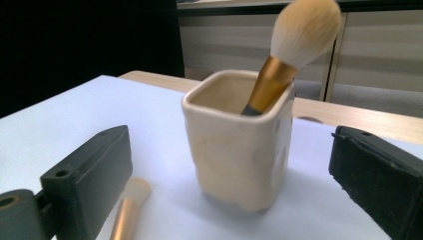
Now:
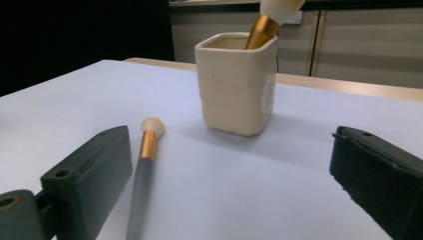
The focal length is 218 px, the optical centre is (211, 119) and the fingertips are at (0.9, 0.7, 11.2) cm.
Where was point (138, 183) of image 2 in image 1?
out of view
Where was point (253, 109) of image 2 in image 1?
[260, 185]
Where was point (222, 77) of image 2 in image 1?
[218, 146]
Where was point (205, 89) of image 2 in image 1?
[197, 154]
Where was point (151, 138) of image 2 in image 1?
[129, 211]
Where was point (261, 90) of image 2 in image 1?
[272, 163]
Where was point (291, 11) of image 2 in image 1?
[317, 52]
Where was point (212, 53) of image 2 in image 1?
[204, 116]
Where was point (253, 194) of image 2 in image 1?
out of view
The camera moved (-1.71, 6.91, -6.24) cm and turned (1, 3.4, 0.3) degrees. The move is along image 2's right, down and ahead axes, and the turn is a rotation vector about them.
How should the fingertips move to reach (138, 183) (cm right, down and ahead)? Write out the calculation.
Match in image 1: out of view, so can't triangulate
Depth ≈ 20.6 cm
Right of the camera = (x − centre x) × depth / focal length = (138 − 211) × 20.6 / 218 = -6.9 cm
Down from the camera = (y − centre y) × depth / focal length = (183 − 119) × 20.6 / 218 = 6.0 cm
From the fingertips = (right, down, depth) − fingertips = (-6.9, 6.0, 20.6) − (0.9, 0.7, 11.2) = (-7.8, 5.3, 9.4) cm
Between the fingers? no
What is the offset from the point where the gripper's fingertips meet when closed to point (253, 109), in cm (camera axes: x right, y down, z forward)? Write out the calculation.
Match in image 1: (260, 185)
Lens distortion: small
Without the rotation = (260, 185) rotated by (-1, -3.4, -0.3) degrees = (247, 188)
Parallax in y = 188 − 109 = 79 px
Pixels from centre = 188 − 119 = 69 px
Depth = (focal length × move down − pixels from centre × move ahead) / parallax = (218 × 6.91 − 69 × (-6.24)) / 79 = (1506.38 − (-430.56)) / 79 = 1936.94 / 79 = 24.5 cm
Right of the camera = (x − centre x) × depth / focal length = (253 − 211) × 24.5 / 218 = 4.7 cm
Down from the camera = (y − centre y) × depth / focal length = (109 − 119) × 24.5 / 218 = -1.1 cm
From the fingertips = (right, down, depth) − fingertips = (4.7, -1.1, 24.5) − (0.9, 0.7, 11.2) = (3.8, -1.8, 13.3) cm
Between the fingers? no
